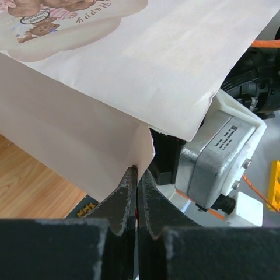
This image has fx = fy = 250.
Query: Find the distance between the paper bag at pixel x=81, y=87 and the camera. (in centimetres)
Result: Roughly 12.1 cm.
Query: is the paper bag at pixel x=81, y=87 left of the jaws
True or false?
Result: True.
